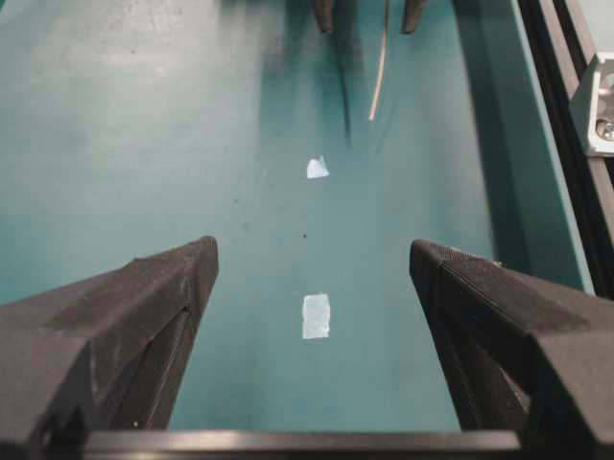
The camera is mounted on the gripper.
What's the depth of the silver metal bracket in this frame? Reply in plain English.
22.6 centimeters from the camera.

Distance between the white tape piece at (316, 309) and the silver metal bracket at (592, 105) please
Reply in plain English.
Somewhere around 12.7 centimeters.

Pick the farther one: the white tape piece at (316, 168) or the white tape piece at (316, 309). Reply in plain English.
The white tape piece at (316, 168) is more distant.

